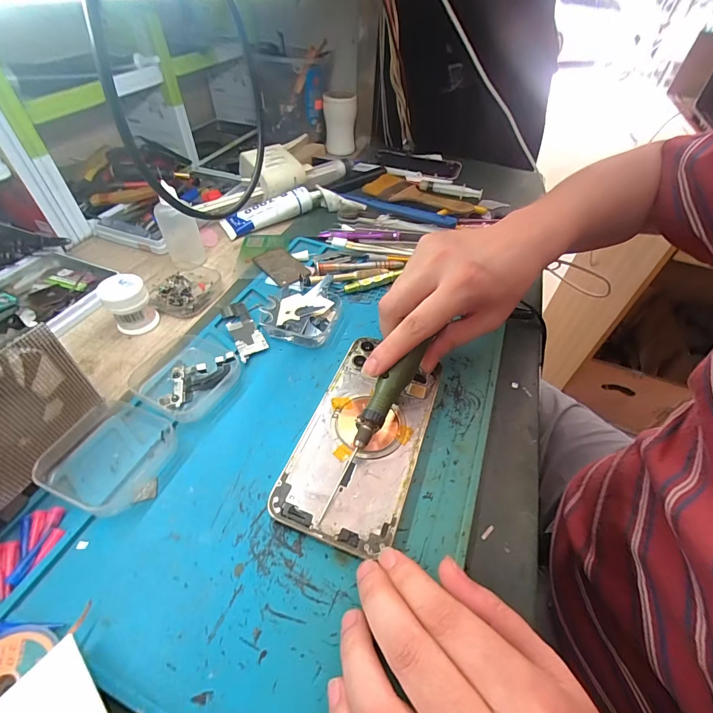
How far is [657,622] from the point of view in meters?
0.245

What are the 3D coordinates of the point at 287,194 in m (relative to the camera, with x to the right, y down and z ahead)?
(-0.085, -0.202, 0.446)

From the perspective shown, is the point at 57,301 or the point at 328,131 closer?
the point at 57,301

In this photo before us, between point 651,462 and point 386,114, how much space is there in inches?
22.79

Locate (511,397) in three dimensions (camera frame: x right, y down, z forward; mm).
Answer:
(125, 33, 288)

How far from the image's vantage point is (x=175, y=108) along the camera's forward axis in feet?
1.552

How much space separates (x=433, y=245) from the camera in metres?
0.256

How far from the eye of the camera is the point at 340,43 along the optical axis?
51.4 centimetres

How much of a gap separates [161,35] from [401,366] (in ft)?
1.669

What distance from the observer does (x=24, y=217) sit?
380 mm

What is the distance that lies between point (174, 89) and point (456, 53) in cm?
38.4

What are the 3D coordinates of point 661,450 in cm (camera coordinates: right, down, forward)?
(24.7, 7.6, 28.9)

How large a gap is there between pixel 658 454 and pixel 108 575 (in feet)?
1.276

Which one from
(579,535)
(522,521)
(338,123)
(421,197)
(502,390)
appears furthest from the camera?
(338,123)

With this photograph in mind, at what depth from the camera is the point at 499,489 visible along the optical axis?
0.788 feet

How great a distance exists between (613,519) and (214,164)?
651mm

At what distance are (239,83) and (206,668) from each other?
0.728 meters

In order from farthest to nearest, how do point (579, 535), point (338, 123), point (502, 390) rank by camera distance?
point (338, 123)
point (579, 535)
point (502, 390)

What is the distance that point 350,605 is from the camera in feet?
0.637

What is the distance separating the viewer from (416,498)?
23.2 cm

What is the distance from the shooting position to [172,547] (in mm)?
210

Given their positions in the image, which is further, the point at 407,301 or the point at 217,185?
the point at 217,185
